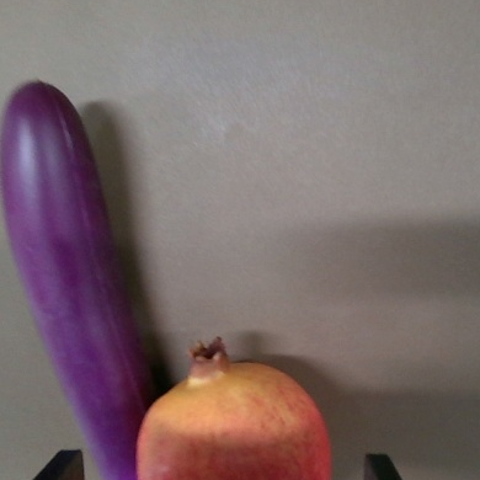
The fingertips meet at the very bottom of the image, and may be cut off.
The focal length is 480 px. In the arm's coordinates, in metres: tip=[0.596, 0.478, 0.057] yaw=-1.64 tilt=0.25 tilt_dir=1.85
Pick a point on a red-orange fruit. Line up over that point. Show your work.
Red-orange fruit: pixel (232, 468)
Spot straight below the gripper: (227, 464)
Error right in the image ~ 0.003 m
Error up in the image ~ 0.002 m
Image right, in the arm's axes = (cos(yaw), sin(yaw)) = (cos(-1.64), sin(-1.64)) = (-0.069, -0.998)
Image up, in the arm's axes = (-sin(yaw), cos(yaw)) = (0.998, -0.069)
Move = error right * image right + error up * image up = 0.003 * (-0.069, -0.998) + 0.002 * (0.998, -0.069) = (0.002, -0.003) m
Target = tip + move = (0.596, 0.478) + (0.002, -0.003) = (0.598, 0.475) m
Distance to move = sqrt(0.002**2 + (-0.003)**2) = 0.004 m
Already lined up (within 0.02 m)? 0.004 < 0.02, so yes
